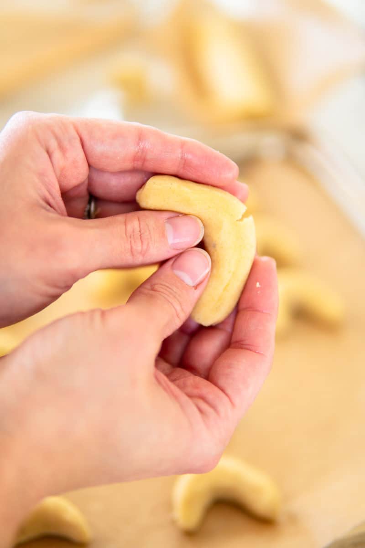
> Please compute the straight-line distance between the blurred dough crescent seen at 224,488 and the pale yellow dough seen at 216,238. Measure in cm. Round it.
12 cm.
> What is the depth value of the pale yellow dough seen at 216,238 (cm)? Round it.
36 cm.
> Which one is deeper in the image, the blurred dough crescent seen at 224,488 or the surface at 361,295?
The surface at 361,295.
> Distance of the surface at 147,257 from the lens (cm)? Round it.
34 cm.
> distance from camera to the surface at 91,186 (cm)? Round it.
38 cm.
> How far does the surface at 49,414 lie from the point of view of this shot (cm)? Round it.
29 cm.
